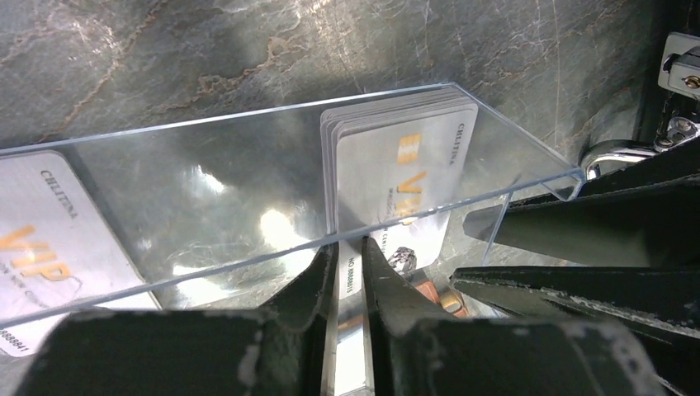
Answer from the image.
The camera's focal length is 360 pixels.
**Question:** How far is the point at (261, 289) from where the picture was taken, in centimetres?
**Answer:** Close to 18 centimetres.

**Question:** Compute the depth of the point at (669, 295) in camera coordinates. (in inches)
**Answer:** The depth is 4 inches.

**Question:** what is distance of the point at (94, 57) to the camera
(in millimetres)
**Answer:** Depth: 93 millimetres.

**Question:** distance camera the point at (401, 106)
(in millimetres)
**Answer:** Depth: 129 millimetres.

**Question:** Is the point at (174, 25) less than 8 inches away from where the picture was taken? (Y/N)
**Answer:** Y

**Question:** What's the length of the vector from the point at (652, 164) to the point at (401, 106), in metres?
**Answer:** 0.08 metres

